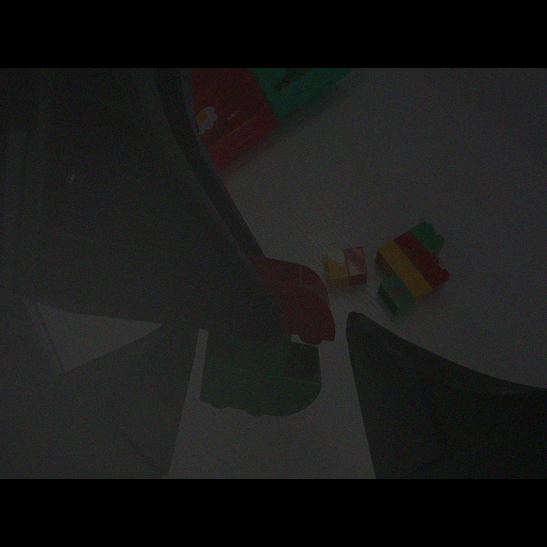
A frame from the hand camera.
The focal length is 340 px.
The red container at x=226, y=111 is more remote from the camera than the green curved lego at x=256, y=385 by 0.337 metres.
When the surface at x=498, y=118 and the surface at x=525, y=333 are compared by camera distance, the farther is the surface at x=498, y=118.
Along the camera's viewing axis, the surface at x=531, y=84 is 0.408 metres out.
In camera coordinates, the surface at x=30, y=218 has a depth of 0.091 metres.
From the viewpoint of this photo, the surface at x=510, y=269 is 0.339 metres away.
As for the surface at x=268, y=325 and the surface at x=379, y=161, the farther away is the surface at x=379, y=161.
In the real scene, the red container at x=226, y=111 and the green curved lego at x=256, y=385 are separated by 0.436 metres, point to point.
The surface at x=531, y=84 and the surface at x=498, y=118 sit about 0.063 metres from each other.
